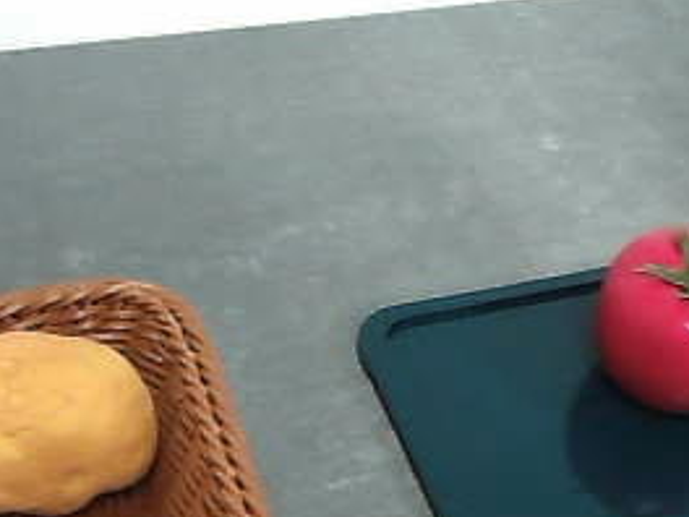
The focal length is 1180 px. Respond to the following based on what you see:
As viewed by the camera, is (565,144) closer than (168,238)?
No

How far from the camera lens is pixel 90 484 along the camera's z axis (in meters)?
0.438

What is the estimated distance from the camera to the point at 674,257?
0.502 meters

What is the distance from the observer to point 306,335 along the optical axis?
1.829ft

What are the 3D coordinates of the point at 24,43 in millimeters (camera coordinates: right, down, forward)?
(-185, -125, 747)

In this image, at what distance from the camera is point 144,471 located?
1.478ft

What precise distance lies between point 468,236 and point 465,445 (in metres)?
0.152

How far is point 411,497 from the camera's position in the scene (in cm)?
48.1

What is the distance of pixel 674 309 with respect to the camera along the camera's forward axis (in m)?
0.481

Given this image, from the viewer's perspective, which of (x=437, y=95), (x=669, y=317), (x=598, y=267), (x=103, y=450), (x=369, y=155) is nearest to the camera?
(x=103, y=450)

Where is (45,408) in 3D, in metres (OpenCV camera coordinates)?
(-0.102, 0.052, 0.425)

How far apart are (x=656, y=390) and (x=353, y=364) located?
0.138 meters

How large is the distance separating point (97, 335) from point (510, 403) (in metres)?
0.175

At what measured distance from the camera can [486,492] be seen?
0.479 metres

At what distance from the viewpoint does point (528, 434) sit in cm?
50.4

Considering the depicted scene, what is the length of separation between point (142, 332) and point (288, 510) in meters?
0.090

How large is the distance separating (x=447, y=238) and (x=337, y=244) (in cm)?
5.7

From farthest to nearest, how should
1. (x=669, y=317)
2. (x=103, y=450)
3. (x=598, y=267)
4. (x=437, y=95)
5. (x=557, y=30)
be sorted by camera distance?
(x=557, y=30) > (x=437, y=95) > (x=598, y=267) > (x=669, y=317) > (x=103, y=450)

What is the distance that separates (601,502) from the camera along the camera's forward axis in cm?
47.5

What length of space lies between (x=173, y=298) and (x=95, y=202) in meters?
0.169

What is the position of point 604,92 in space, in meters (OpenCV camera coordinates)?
(0.162, -0.105, 0.738)

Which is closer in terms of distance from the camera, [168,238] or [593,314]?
[593,314]

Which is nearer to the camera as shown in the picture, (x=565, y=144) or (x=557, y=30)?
(x=565, y=144)
